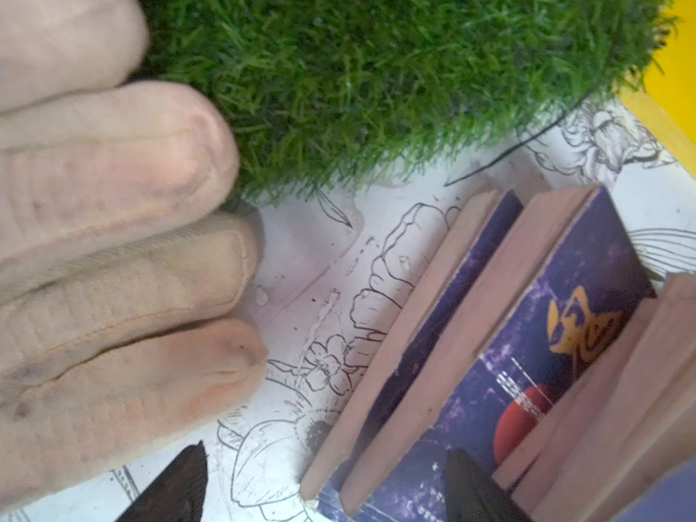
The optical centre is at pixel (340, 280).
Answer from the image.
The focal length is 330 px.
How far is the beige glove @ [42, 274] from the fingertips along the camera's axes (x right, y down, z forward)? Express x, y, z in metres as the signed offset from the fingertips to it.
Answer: [-0.075, -0.051, -0.004]
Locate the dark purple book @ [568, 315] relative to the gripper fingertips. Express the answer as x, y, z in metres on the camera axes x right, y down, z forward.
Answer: [0.099, -0.036, 0.039]
